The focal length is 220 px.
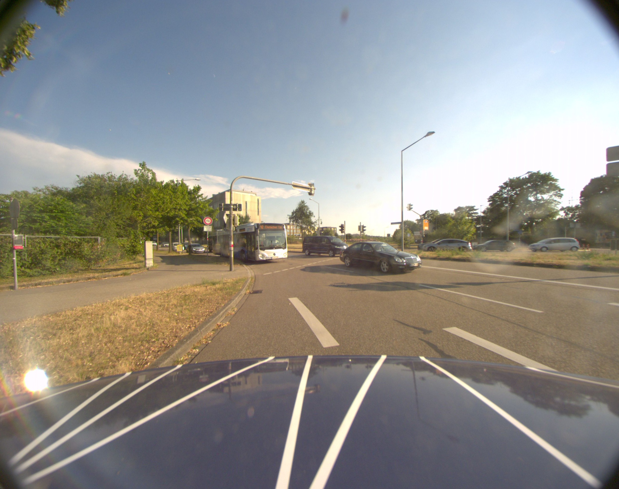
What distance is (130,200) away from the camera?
1748 centimetres

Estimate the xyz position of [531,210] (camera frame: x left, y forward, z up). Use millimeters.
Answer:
(-61297, 60263, 10047)

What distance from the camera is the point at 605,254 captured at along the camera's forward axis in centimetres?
1475

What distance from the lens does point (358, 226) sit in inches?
983

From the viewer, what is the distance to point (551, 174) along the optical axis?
5654cm

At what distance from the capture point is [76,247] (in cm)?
1211

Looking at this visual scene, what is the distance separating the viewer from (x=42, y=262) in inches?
397

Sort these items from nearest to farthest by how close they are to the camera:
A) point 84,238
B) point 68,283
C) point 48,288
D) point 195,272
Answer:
point 48,288 < point 68,283 < point 195,272 < point 84,238

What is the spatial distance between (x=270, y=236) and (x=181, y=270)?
19.7 feet

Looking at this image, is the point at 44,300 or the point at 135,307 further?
the point at 44,300

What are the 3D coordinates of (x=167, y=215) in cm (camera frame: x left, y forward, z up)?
(1357, 2057, 294)

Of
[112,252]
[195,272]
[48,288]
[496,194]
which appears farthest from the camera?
[496,194]

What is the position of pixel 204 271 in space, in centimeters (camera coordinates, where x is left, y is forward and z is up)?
(614, 1249, -140)

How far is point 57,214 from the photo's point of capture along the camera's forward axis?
480 inches

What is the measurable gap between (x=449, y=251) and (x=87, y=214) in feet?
90.7

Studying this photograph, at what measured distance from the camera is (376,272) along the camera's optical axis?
10564mm

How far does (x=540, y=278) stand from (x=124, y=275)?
17474 mm

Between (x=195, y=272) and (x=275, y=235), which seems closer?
(x=195, y=272)

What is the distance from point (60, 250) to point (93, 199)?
8.06 metres

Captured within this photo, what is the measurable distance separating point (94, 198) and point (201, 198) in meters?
8.70

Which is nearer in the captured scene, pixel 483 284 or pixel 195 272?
pixel 483 284

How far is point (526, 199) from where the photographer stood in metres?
61.6

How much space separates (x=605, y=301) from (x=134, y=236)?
2702 centimetres
